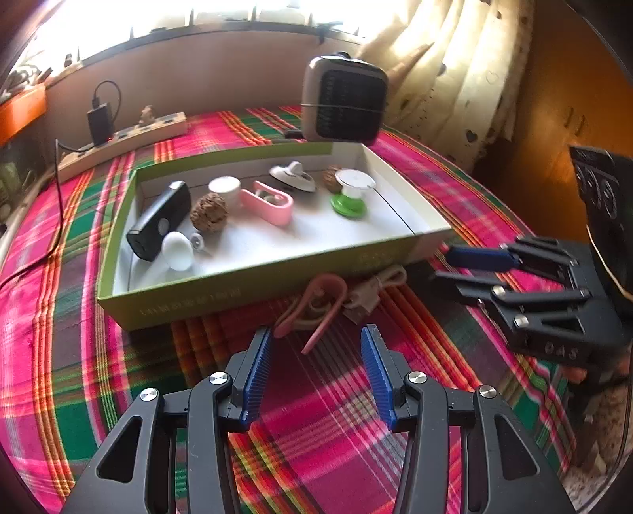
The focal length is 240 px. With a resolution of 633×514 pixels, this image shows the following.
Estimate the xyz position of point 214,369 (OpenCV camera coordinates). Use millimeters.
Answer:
(-54, 53, 114)

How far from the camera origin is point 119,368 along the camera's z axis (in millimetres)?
99

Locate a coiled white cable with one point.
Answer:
[376,288]

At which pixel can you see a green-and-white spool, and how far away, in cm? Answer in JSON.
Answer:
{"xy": [348, 194], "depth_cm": 19.9}

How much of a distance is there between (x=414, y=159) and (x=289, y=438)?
1.320 feet

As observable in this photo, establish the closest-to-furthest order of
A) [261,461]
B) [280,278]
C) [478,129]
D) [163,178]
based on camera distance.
[261,461] < [280,278] < [163,178] < [478,129]

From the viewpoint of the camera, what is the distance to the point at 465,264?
0.549 ft

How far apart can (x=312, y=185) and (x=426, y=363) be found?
17.2 cm

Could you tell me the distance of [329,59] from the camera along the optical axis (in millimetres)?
218

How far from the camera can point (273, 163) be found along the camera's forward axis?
22.5cm

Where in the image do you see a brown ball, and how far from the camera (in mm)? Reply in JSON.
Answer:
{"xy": [208, 211], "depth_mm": 155}

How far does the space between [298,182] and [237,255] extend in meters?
0.086

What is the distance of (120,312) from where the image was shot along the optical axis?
0.098 m

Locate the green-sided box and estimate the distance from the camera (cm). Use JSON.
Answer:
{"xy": [237, 295], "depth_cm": 12.9}

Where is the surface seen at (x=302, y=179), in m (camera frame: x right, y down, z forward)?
(-0.012, -0.079, 0.204)

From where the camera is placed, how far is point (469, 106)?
1.913 feet

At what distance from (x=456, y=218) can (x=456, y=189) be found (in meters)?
0.090

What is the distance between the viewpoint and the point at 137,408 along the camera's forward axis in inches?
2.09

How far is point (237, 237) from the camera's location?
0.174 m

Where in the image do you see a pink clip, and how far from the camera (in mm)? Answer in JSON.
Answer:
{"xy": [316, 304], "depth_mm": 144}

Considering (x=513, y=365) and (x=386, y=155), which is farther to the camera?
(x=386, y=155)
